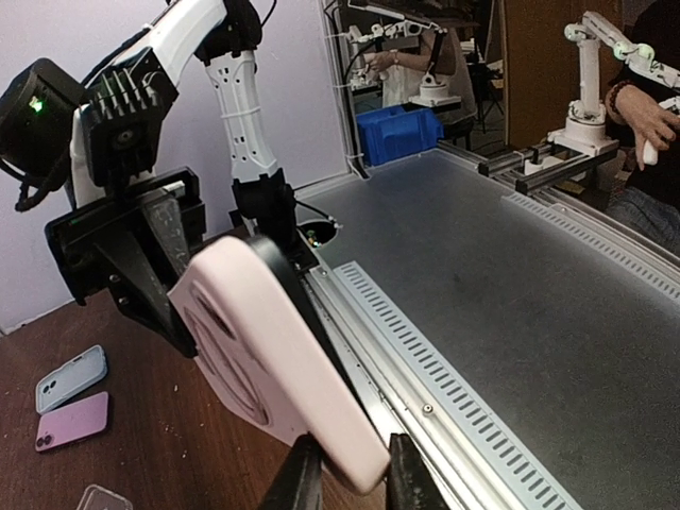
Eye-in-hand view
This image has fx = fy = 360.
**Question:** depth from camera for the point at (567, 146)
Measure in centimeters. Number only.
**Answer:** 75.4

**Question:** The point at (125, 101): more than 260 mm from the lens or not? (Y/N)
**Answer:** N

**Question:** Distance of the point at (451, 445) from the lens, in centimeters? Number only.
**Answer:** 30.6

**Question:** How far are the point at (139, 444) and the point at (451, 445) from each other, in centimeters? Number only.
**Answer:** 35.6

